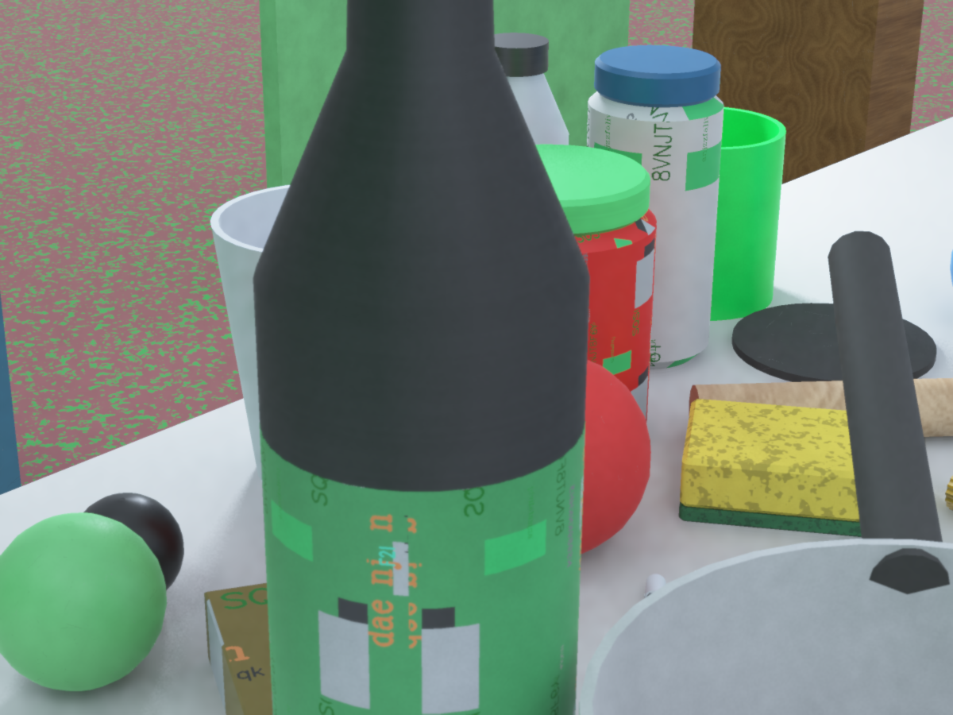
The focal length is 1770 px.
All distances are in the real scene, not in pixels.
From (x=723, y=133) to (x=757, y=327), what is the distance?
113mm

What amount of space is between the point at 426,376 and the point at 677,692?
0.141 metres

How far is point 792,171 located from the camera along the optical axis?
7.614 feet

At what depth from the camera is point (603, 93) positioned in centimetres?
77.2

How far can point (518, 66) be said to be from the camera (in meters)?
0.787

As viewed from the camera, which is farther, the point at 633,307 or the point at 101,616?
the point at 633,307

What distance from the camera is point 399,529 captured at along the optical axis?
384 millimetres

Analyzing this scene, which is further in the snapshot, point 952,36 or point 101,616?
point 952,36

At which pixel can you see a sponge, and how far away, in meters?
(769, 468), 0.665 meters

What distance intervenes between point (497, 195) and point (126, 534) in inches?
9.56

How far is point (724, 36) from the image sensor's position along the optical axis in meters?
2.332

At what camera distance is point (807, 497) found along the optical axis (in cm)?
66.6

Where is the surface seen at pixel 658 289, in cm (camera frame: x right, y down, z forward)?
(8.1, -3.0, 79.0)

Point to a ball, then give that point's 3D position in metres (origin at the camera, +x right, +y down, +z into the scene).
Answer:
[79,601], at (-0.122, 0.075, 0.542)

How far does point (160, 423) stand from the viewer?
2298 millimetres

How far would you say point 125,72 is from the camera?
3.959 metres

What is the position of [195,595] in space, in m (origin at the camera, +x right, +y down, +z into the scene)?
(-0.100, 0.084, 0.627)

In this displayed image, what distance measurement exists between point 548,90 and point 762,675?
1.262 ft

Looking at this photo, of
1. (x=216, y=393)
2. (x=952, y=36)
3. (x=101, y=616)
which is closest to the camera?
(x=101, y=616)
